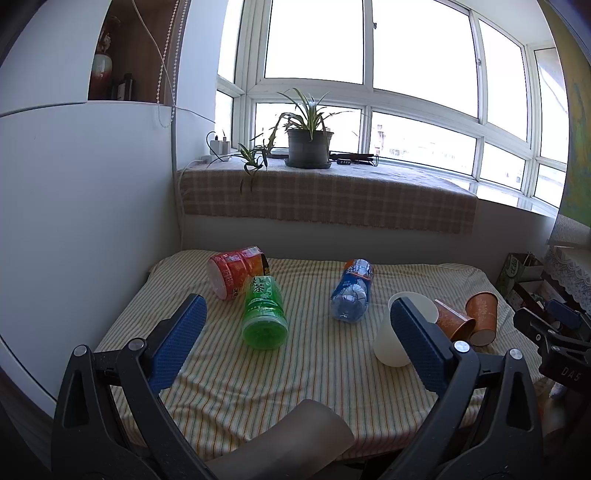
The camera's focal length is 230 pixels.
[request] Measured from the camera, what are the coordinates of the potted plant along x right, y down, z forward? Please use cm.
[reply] (3.6, -25.1, 62.0)
